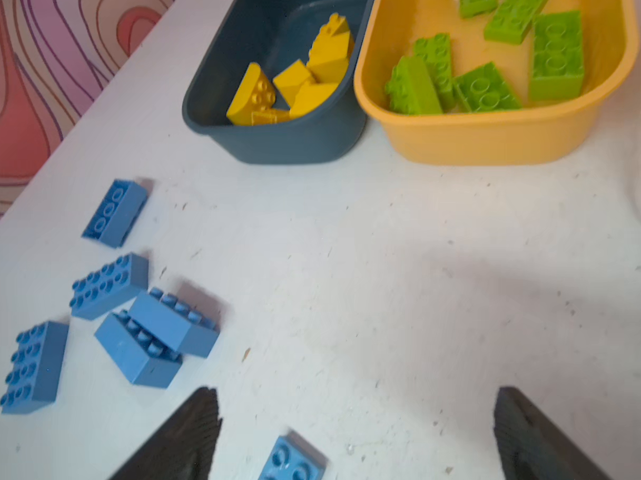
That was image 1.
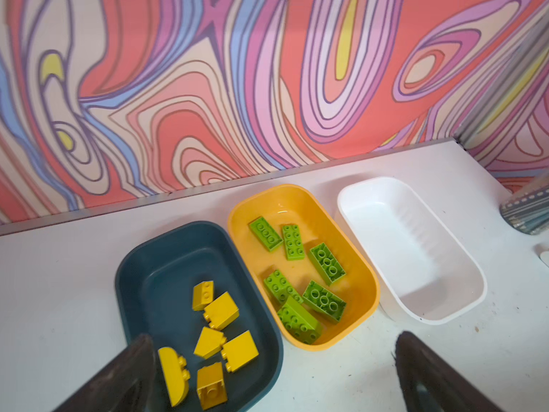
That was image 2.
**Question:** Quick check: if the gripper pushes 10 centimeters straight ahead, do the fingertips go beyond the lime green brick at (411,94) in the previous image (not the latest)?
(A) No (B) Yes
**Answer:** A

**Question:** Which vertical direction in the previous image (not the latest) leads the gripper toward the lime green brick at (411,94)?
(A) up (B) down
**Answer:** A

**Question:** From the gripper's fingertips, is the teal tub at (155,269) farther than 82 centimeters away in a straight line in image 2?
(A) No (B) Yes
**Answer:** A

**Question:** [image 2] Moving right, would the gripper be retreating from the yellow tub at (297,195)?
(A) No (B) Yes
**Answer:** A

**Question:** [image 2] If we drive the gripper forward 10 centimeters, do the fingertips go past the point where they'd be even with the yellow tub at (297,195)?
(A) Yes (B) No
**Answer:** B

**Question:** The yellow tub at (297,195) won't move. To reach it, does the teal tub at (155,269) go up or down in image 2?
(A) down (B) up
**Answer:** B

